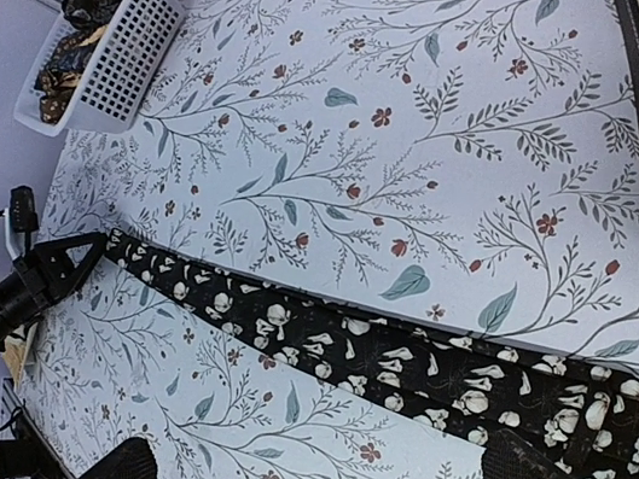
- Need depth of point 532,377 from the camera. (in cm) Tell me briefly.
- Point 532,377 sits 19.9 cm from the camera.
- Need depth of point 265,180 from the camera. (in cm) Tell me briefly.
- Point 265,180 sits 34.2 cm from the camera.
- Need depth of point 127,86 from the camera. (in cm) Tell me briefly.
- Point 127,86 sits 45.2 cm from the camera.
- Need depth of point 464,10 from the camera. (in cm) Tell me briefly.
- Point 464,10 sits 27.6 cm from the camera.
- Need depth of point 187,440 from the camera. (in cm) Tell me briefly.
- Point 187,440 sits 32.9 cm from the camera.
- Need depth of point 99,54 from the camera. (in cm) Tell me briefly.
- Point 99,54 sits 38.2 cm from the camera.
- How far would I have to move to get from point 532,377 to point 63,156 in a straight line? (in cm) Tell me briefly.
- The distance from point 532,377 to point 63,156 is 74.1 cm.
